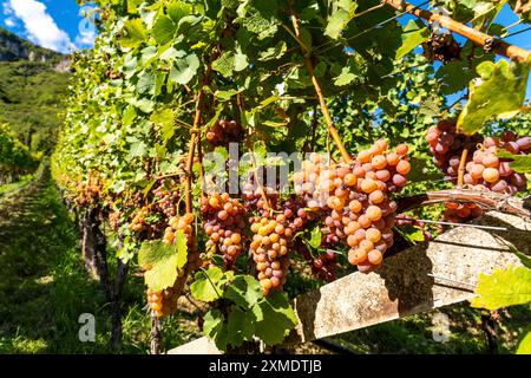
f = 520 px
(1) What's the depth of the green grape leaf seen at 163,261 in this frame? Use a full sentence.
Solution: Measured from the camera, the green grape leaf seen at 163,261 is 31 in away.
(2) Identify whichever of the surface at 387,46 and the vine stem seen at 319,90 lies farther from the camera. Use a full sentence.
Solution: Of the surface at 387,46 and the vine stem seen at 319,90, the camera is farther from the surface at 387,46.
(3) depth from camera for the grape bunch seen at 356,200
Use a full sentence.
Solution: The distance between the lens and the grape bunch seen at 356,200 is 26 in.
